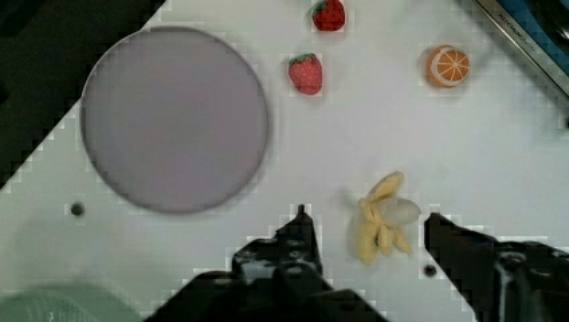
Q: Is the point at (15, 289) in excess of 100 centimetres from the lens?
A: No
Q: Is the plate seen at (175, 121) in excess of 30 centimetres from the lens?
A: Yes
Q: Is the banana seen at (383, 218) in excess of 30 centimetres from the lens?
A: Yes
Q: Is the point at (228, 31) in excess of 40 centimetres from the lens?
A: Yes
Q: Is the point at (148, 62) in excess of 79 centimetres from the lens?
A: No
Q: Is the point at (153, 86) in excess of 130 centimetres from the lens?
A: No
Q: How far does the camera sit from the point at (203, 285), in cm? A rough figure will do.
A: 10
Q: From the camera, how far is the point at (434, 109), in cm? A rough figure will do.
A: 59
